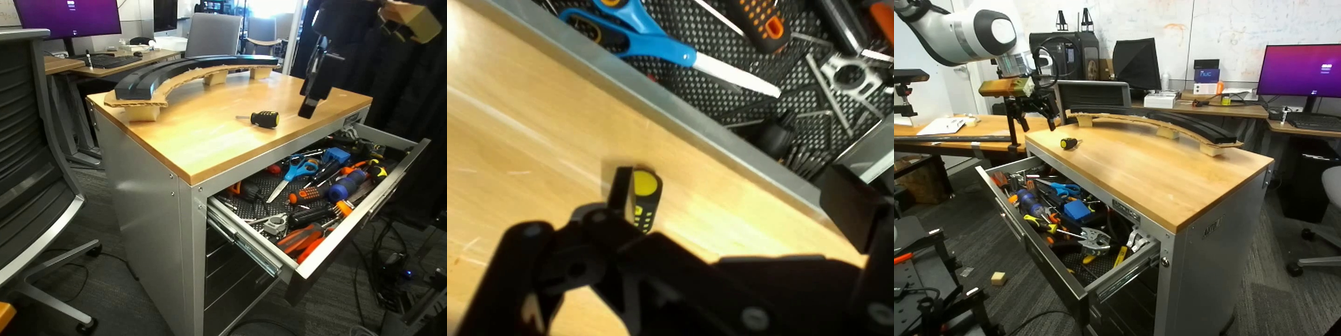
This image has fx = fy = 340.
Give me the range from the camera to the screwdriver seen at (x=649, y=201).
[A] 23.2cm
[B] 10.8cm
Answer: A
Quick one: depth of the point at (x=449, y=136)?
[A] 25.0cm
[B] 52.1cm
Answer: A
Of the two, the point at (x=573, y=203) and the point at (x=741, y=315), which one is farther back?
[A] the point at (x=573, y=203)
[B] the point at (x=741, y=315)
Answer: A
